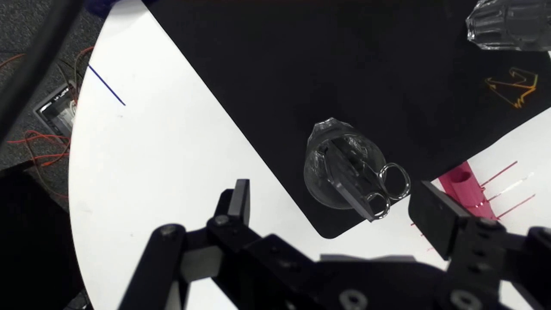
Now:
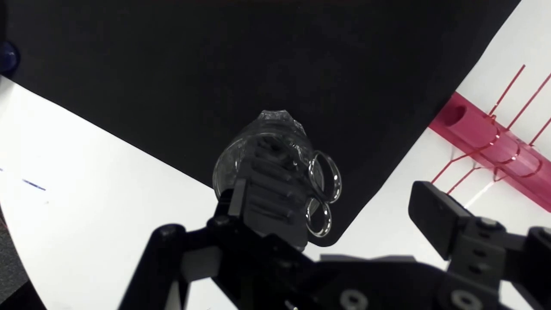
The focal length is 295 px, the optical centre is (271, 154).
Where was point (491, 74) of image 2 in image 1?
[494, 159]
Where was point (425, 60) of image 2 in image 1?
[457, 130]
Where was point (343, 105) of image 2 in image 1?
[388, 137]
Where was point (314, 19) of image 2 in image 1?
[397, 68]
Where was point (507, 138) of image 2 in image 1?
[486, 207]
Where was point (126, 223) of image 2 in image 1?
[179, 158]
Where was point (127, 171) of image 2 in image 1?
[202, 118]
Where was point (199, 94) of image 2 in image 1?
[289, 84]
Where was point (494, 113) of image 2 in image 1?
[484, 186]
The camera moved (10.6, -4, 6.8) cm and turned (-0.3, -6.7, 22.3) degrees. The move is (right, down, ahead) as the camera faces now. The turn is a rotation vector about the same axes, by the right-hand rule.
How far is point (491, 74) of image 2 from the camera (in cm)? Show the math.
Same point in image 1: (494, 159)
Lens distortion: small
With the camera's turn undone = (494, 159) rotated by (0.3, 6.7, -22.3) degrees = (536, 57)
Shift in x = 536 - 491 = 45 px
Pixels from centre = 536 - 271 = 265 px
Depth = (focal length * move right - pixels from centre * move ahead) / shift = (295 * 10.6 - 265 * 6.8) / 45 = (3127 - 1802) / 45 = 1325 / 45 = 29.4 cm
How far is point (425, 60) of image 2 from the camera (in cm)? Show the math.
Same point in image 1: (457, 130)
Lens distortion: small
With the camera's turn undone = (457, 130) rotated by (0.3, 6.7, -22.3) degrees = (482, 45)
Shift in x = 482 - 425 = 57 px
Pixels from centre = 482 - 271 = 211 px
Depth = (focal length * move right - pixels from centre * move ahead) / shift = (295 * 10.6 - 211 * 6.8) / 57 = (3127 - 1434.8) / 57 = 1692.2 / 57 = 29.7 cm
